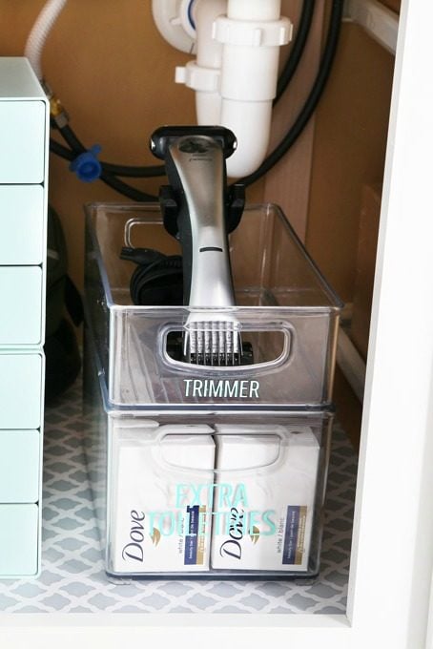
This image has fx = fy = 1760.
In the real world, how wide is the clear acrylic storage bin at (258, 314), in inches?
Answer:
5.7
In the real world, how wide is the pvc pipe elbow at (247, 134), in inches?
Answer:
1.5
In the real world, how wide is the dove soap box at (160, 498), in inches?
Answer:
2.7
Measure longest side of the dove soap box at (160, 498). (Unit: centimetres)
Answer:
10.1
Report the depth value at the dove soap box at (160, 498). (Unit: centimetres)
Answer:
121.8
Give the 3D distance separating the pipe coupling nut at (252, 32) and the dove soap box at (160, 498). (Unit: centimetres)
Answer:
35.9
